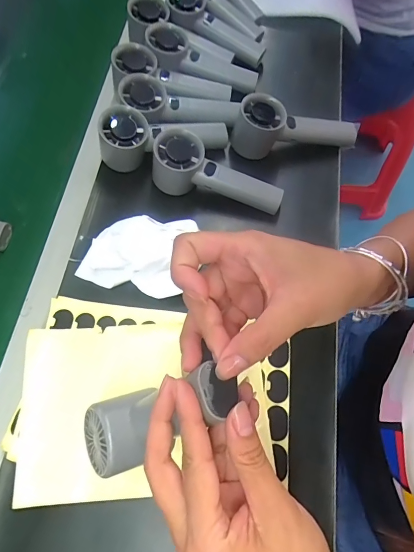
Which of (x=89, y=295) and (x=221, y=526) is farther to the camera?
(x=89, y=295)

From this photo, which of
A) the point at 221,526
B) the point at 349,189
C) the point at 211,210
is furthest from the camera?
the point at 349,189

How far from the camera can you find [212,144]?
1.536 ft

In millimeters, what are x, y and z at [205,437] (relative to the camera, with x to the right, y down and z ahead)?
(-1, 84, 189)

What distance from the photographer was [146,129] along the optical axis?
1.409 ft

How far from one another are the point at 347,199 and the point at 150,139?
0.96 metres

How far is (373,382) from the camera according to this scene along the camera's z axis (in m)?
0.39

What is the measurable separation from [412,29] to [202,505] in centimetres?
86.5

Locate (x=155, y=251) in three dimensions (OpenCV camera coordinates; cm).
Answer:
(-5.7, -2.7, 40.0)

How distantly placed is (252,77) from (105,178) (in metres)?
0.25

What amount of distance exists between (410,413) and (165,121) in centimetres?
40.5

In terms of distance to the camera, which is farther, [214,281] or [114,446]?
[114,446]

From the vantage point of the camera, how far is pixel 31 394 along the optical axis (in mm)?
334

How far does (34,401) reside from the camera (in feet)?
1.09

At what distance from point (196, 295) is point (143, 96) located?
0.34 m

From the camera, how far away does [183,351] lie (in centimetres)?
21.9

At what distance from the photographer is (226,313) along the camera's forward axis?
0.807 ft

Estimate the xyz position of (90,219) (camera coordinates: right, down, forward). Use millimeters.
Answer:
(-138, -68, 430)

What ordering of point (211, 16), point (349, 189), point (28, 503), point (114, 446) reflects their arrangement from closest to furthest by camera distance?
point (114, 446), point (28, 503), point (211, 16), point (349, 189)

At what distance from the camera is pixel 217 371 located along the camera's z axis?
198 mm

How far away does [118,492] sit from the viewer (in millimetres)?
309

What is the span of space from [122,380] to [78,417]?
0.164 feet

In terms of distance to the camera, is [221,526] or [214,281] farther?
[214,281]
